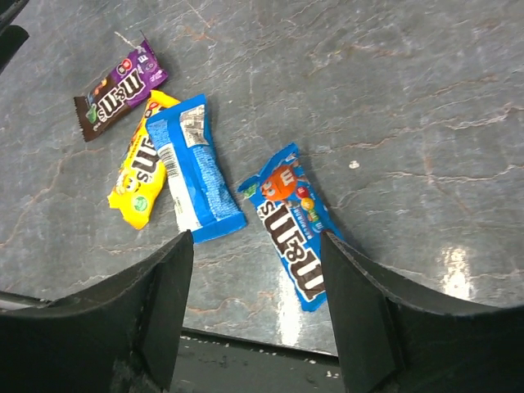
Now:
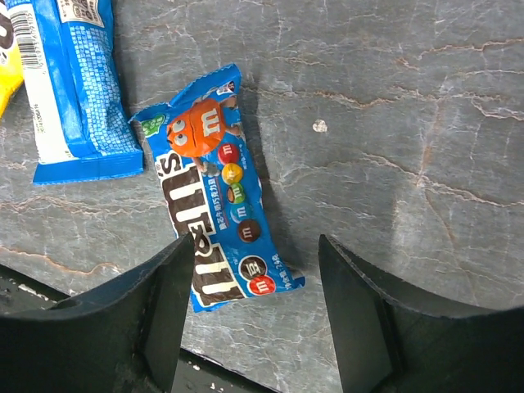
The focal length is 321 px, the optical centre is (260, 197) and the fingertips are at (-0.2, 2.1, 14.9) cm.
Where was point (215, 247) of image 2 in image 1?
[308, 251]
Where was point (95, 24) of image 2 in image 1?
[204, 144]
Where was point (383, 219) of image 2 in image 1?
[414, 210]
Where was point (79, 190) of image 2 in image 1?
[203, 250]
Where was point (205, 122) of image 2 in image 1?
[284, 178]
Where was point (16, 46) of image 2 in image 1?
[162, 167]
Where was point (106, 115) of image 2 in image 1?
[218, 193]
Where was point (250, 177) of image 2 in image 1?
[319, 204]
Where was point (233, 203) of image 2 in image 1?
[312, 221]
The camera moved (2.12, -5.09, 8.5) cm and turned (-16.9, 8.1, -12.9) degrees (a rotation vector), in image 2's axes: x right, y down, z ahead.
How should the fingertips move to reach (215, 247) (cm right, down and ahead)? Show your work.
In image 1: (308, 251)
Lens distortion: small
Corrected for the turn = (308, 251) rotated by (16.9, -8.1, 12.9) degrees = (260, 160)
Disparity in y = 160 - 247 = -87 px
Pixels from centre = 160 - 197 = -37 px
Depth = (focal length · move down - pixels from centre · move ahead) / disparity = (321 · (-5.09) - (-37) · 8.5) / (-87) = (-1633.89 - (-314.5)) / (-87) = -1319.39 / (-87) = 15.2 cm
Right of the camera = (x - centre x) · depth / focal length = (215 - 260) · 15.2 / 321 = -2.1 cm
Down from the camera = (y - centre y) · depth / focal length = (247 - 197) · 15.2 / 321 = 2.4 cm
From the fingertips = (right, down, depth) - fingertips = (-2.1, 2.4, 15.2) - (-0.2, 2.1, 14.9) = (-1.9, 0.3, 0.3) cm
Between the fingers? yes
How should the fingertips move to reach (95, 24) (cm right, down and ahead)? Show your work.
In image 1: (204, 144)
Lens distortion: small
Corrected for the turn = (204, 144) rotated by (16.9, -8.1, 12.9) degrees = (174, 16)
Disparity in x = 174 - 95 = 79 px
Pixels from centre = 174 - 260 = -86 px
Depth = (focal length · move right - pixels from centre · move ahead) / disparity = (321 · 2.12 - (-86) · 8.5) / 79 = (680.52 - (-731)) / 79 = 1411.52 / 79 = 17.9 cm
Right of the camera ≈ -9.4 cm
Down from the camera ≈ -9.8 cm
From the fingertips = (right, down, depth) - fingertips = (-9.4, -9.8, 17.9) - (-0.2, 2.1, 14.9) = (-9.2, -11.9, 3.0) cm
Between the fingers? no
